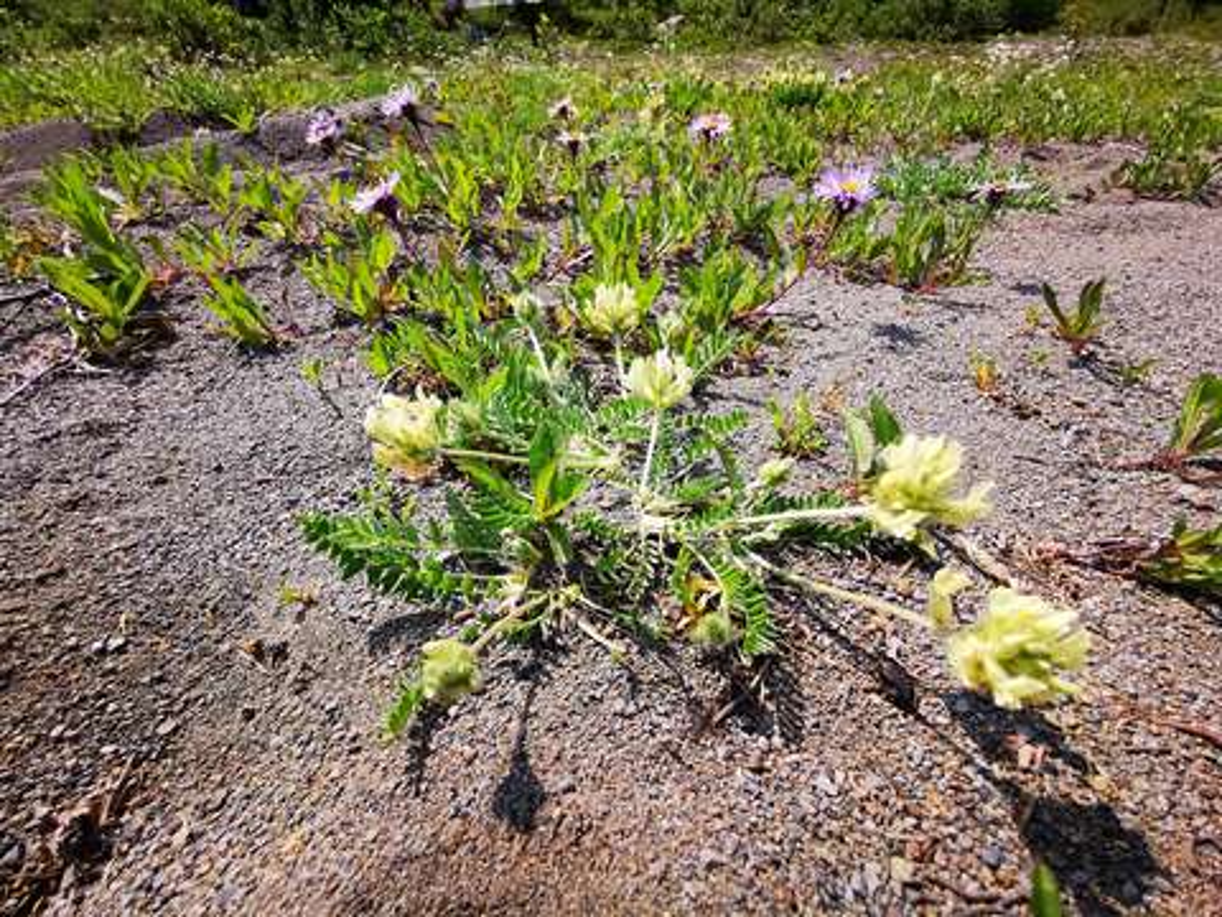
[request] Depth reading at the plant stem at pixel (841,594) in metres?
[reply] 0.204 metres
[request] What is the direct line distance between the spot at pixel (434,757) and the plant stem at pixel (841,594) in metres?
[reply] 0.109 metres
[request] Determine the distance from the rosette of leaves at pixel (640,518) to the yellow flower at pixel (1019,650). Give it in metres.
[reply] 0.109 metres
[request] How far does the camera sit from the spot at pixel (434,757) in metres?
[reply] 0.196 metres
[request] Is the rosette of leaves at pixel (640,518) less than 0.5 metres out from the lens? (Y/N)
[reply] Y
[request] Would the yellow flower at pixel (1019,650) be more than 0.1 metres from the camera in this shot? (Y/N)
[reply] Y
